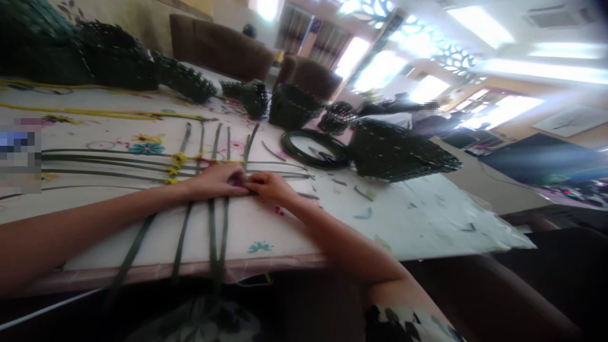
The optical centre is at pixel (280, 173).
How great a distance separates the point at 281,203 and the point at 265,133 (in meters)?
0.41

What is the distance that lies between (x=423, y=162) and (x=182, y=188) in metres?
0.55

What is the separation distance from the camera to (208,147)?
1.312 feet

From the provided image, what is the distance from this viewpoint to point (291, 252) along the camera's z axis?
25.6 centimetres

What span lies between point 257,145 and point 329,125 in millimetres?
473

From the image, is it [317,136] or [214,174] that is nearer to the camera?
[214,174]

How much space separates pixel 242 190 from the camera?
301mm

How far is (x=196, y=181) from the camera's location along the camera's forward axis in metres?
0.24

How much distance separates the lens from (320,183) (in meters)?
0.44

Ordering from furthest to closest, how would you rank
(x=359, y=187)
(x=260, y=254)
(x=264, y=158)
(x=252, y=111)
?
(x=252, y=111) → (x=359, y=187) → (x=264, y=158) → (x=260, y=254)

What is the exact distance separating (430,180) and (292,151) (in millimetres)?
742

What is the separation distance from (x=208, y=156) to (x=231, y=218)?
22.4 cm

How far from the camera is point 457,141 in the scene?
1.88m

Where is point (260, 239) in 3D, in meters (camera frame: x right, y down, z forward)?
(-0.035, 0.151, 0.255)

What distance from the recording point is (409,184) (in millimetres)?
618

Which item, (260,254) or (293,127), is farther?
(293,127)

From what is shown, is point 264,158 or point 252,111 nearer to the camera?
point 264,158

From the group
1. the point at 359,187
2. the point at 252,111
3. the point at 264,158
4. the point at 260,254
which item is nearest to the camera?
the point at 260,254

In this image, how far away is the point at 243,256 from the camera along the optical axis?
9.09 inches

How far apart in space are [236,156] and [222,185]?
16.8cm

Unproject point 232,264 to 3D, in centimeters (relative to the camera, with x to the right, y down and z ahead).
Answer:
(-7.3, 18.0, 22.2)

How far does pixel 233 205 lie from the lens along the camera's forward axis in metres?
0.29

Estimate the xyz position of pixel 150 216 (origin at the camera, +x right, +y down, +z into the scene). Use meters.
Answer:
(-0.197, 0.085, 0.223)
